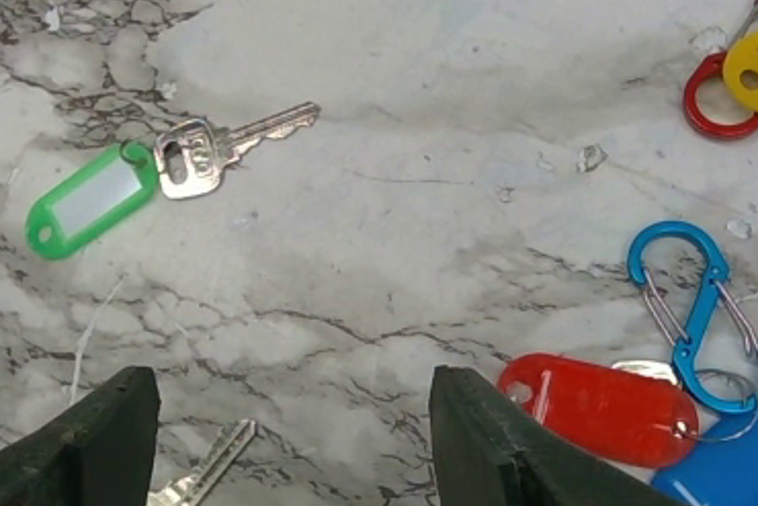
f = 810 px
Nudging the green-tagged key near [91, 201] sideways with fingers on its right side in the camera's view: toward the gripper or away from the gripper?
=> Away from the gripper.
For someone facing the camera, would it be right to tell them the blue-tagged key near [742, 478] is on their right compared to the green-tagged key near [91, 201]?
=> No.
If objects are stored in an array ordered by image column, with index 0 at the left, which gets index 0: the blue-tagged key near [742, 478] or the red-tagged key near [623, 416]?
=> The red-tagged key.
Should someone who says the red-tagged key near [623, 416] appears left of the gripper in the wrist camera view be corrected?
=> Yes.
